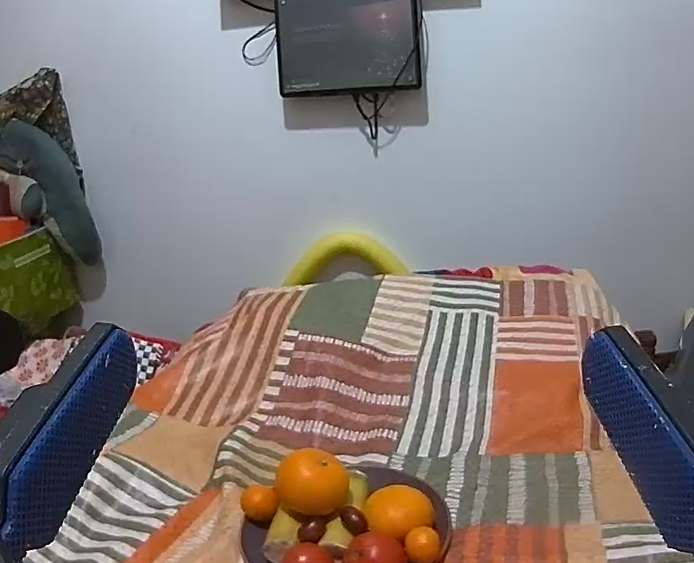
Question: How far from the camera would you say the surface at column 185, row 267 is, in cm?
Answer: The depth is 170.5 cm.

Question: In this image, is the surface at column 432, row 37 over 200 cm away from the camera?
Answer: no

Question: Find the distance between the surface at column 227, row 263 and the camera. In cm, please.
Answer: That's 167.5 cm.

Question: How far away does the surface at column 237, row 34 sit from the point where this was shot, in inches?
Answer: Close to 55.9 in.

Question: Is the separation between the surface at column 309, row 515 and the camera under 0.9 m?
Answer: yes

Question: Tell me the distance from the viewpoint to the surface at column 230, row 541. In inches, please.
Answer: 18.5 in from the camera.

